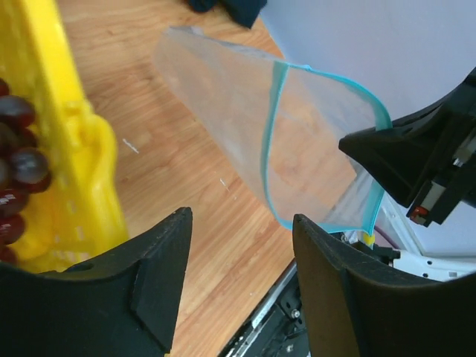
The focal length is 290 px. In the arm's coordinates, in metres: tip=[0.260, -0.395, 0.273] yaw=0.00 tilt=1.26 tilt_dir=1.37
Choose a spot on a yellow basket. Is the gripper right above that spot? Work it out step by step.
Yellow basket: at (75, 219)
Going straight down, the gripper lands at: (132, 250)
Offset right in the image ≈ -0.072 m
Offset up in the image ≈ -0.002 m
Image right, in the arm's axes = (cos(yaw), sin(yaw)) = (cos(0.00), sin(0.00)) = (1.000, 0.000)
Image up, in the arm's axes = (-sin(yaw), cos(yaw)) = (0.000, 1.000)
Move = offset right × image right + offset up × image up = -0.072 × (1.000, 0.000) + (-0.002) × (0.000, 1.000) = (-0.072, -0.002) m
New position = tip + move = (0.260, -0.395) + (-0.072, -0.002) = (0.188, -0.397) m
Distance to move = √((-0.072)² + (-0.002)²) = 0.072 m
Lined up (within 0.02 m)? 0.072 ≥ 0.02, so no
